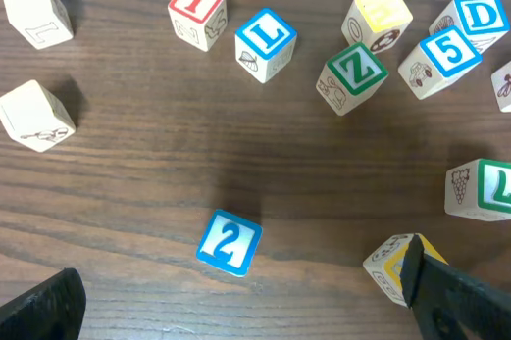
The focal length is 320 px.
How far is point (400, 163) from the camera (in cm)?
21.9
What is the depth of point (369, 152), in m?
0.221
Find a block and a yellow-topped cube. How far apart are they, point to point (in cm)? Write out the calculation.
Block: at (30, 111), depth ≈ 19.6 cm
Yellow-topped cube: at (378, 20), depth ≈ 21.1 cm
Gap in the image plane ≈ 23.1 cm
Depth gap = 21.1 - 19.6 = 1.5 cm
Distance = √(gap in the image plane² + depth gap²) = √(23.1² + 1.5²) = 23.1 cm
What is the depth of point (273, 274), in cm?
20.2
